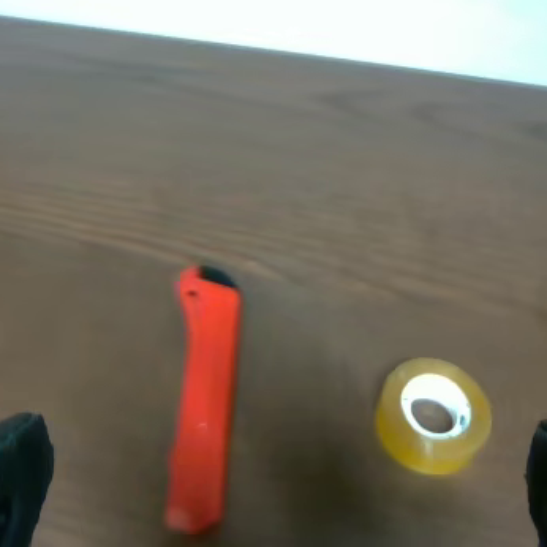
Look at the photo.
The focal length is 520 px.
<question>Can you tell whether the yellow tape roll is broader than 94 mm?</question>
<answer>No</answer>
